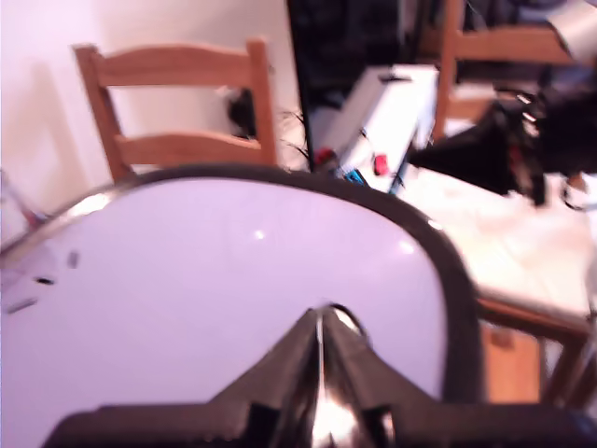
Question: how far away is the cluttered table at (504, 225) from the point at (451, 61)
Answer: 0.375 metres

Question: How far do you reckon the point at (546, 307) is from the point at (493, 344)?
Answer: 0.358 metres

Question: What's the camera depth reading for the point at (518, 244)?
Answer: 0.783 metres

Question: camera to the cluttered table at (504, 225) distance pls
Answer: 0.832 metres

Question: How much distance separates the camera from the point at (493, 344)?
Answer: 0.383 metres

